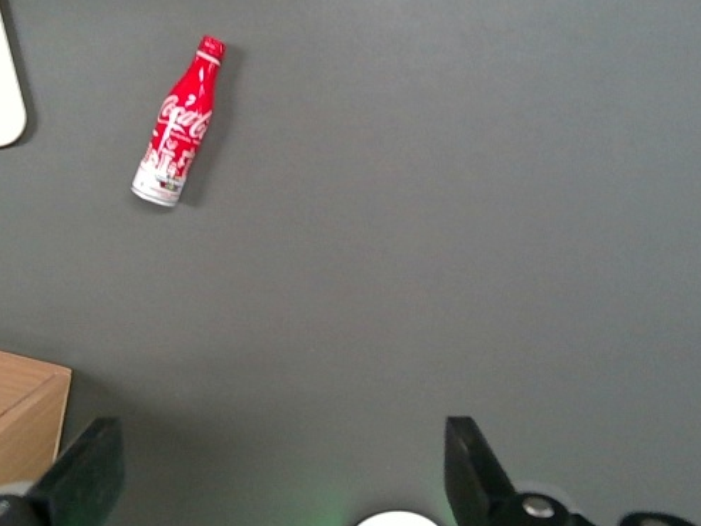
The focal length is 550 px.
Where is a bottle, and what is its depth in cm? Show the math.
Location: (184, 117)
Edge pixels: (152, 201), (214, 39)
Apparent size = sqrt((214 - 152)^2 + (201 - 39)^2) = 173 px
Real size ≈ 18.8 cm
Distance from the camera = focal length * real size / apparent size = 550 * 18.8 / 173 = 59.8 cm
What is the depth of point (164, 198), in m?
0.599
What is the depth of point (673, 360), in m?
0.672
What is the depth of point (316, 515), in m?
0.708
